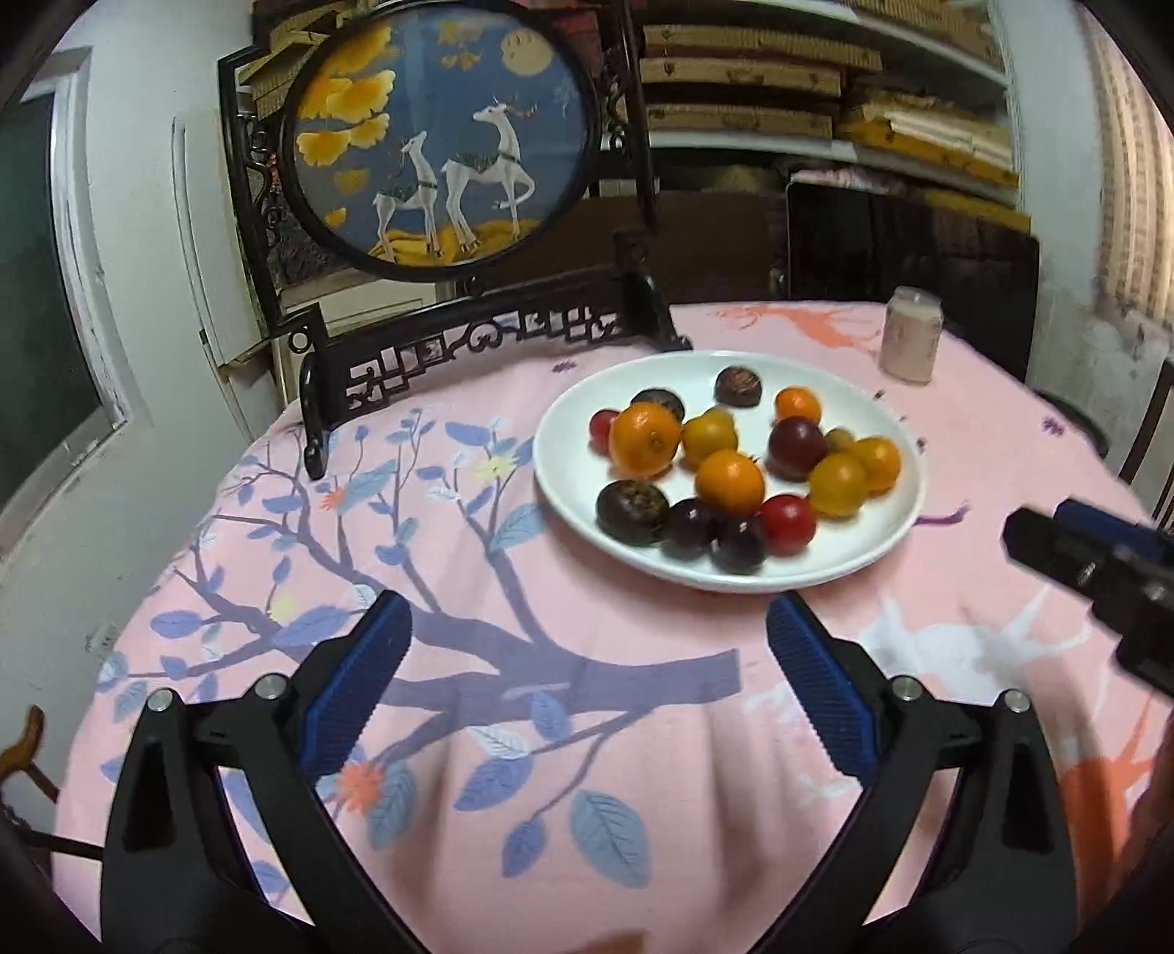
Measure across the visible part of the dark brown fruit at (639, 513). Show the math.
Physical size ≈ 3.8 cm
Edges: (596, 503), (666, 519)
Apparent size = sqrt((666 - 596)^2 + (519 - 503)^2) = 72 px
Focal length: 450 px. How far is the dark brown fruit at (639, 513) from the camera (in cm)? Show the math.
Depth = focal length * physical size / apparent size = 450 * 3.8 / 72 = 23.8 cm
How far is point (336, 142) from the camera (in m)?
0.271
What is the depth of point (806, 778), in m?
0.132
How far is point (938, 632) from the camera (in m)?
0.170
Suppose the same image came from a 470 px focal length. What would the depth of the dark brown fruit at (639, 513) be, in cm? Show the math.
Depth = focal length * physical size / apparent size = 470 * 3.8 / 72 = 24.8 cm
